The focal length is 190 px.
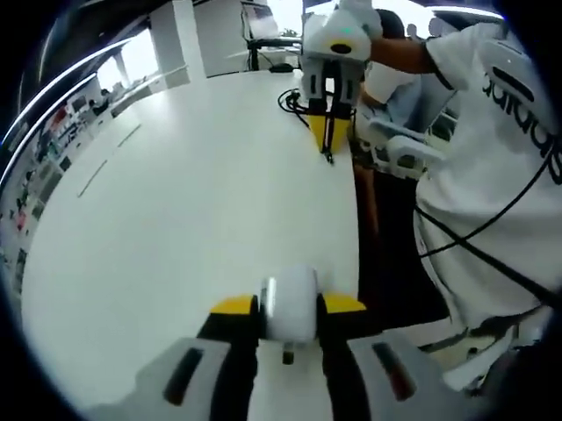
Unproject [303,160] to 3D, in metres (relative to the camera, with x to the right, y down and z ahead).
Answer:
(0.024, -0.062, 0.227)

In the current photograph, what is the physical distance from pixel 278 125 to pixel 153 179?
221mm

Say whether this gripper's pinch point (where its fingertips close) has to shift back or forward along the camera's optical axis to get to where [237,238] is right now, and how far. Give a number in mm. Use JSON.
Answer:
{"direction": "forward", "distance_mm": 42}

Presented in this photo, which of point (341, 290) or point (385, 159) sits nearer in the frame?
point (341, 290)

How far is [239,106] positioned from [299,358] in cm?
43.8

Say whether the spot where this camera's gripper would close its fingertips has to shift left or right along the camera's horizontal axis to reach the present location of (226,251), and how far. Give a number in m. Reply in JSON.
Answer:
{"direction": "left", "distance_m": 0.051}

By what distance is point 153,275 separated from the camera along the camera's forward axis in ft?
0.466

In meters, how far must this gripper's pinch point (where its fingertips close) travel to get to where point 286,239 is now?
0.046

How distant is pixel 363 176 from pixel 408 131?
1.645 feet

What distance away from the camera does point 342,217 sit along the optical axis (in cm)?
17.5

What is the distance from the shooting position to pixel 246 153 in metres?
0.244

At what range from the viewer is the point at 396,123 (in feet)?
2.257

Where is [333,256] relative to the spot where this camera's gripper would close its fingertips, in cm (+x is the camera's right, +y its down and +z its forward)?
(4.4, -1.0, 2.8)

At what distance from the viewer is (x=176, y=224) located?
178mm

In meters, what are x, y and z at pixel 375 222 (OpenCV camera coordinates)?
(0.192, 0.027, 0.357)

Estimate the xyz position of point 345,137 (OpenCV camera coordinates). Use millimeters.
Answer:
(94, -111, 258)

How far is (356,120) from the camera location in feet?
2.507

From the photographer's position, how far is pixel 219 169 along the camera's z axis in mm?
226

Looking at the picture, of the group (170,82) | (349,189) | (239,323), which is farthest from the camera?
(170,82)

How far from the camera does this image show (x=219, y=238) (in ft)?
0.548

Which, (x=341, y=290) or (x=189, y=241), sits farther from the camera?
(x=189, y=241)

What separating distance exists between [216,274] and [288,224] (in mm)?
81

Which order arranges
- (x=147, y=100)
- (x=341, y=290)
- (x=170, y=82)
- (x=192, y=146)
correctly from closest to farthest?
(x=341, y=290)
(x=192, y=146)
(x=147, y=100)
(x=170, y=82)

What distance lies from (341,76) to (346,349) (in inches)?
10.31

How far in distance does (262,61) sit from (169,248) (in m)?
2.326

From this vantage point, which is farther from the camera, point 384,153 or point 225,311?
point 384,153

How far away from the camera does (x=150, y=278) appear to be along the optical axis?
140mm
